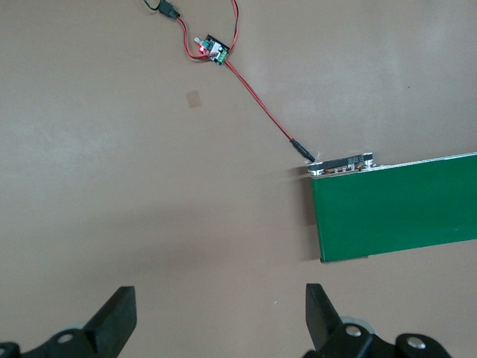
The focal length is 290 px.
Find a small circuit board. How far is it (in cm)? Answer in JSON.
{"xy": [211, 45], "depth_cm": 52.3}
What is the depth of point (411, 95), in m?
0.54
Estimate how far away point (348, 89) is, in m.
0.54
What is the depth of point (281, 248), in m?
0.58
